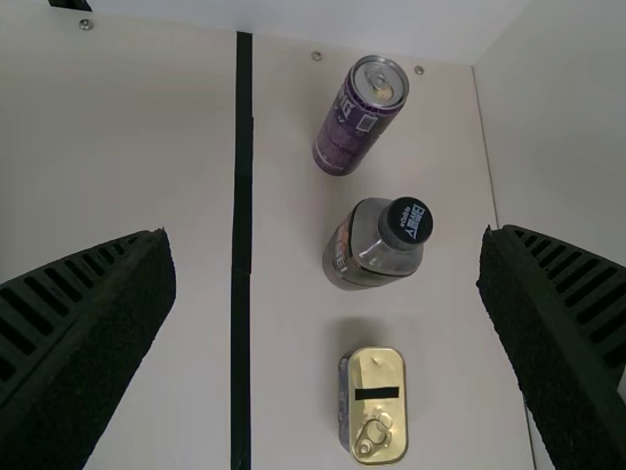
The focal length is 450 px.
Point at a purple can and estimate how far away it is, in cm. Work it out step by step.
Location: (375, 88)
Edge pixels: (333, 102), (383, 130)
Apparent size = sqrt((383 - 333)^2 + (130 - 102)^2) = 57 px
Physical size: about 5.3 cm
Depth = focal length * physical size / apparent size = 450 * 5.3 / 57 = 41.8 cm
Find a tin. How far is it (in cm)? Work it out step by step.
Location: (372, 400)
Edge pixels: (339, 408), (405, 405)
Apparent size = sqrt((405 - 339)^2 + (408 - 405)^2) = 66 px
Physical size: about 6.2 cm
Depth = focal length * physical size / apparent size = 450 * 6.2 / 66 = 42.3 cm
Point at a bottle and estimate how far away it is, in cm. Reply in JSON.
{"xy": [375, 246], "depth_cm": 36.0}
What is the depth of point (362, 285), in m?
0.432
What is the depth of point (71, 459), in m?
0.068
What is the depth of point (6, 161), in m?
0.420
